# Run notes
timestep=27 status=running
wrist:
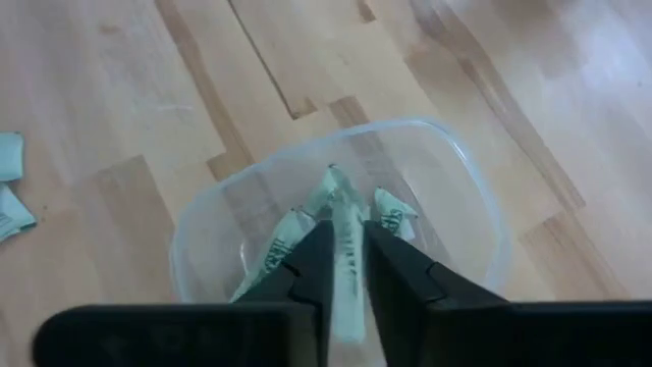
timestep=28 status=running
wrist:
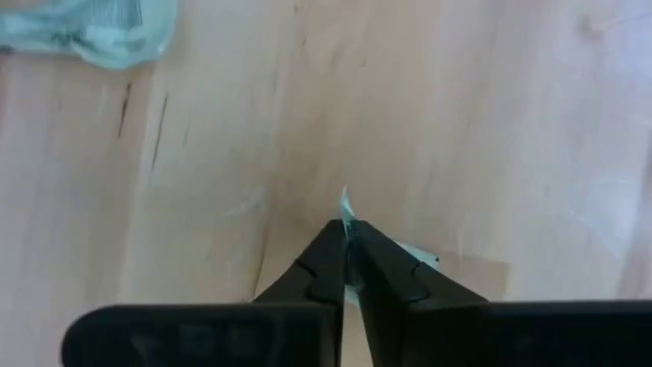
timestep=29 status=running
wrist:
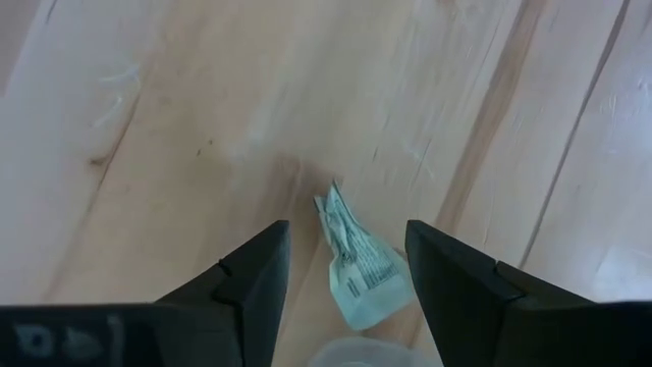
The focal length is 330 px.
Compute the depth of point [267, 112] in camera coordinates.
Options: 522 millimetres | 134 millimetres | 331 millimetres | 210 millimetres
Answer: 134 millimetres
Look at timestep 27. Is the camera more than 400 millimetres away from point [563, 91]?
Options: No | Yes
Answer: No
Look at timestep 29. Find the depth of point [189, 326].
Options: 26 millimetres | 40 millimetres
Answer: 40 millimetres
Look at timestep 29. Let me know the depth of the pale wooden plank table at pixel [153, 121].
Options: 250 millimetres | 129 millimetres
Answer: 129 millimetres
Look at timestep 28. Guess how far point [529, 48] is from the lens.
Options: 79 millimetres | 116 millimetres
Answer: 116 millimetres
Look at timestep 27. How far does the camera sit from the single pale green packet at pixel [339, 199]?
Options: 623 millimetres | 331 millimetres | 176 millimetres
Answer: 176 millimetres
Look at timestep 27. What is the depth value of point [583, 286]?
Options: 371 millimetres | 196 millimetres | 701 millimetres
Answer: 196 millimetres
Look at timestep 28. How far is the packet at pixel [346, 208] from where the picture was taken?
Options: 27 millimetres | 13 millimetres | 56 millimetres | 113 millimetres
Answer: 113 millimetres
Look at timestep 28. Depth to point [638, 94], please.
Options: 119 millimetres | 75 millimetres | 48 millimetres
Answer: 119 millimetres
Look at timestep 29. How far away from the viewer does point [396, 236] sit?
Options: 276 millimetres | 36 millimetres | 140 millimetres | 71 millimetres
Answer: 140 millimetres
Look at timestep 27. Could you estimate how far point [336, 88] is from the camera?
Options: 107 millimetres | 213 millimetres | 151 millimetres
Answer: 213 millimetres
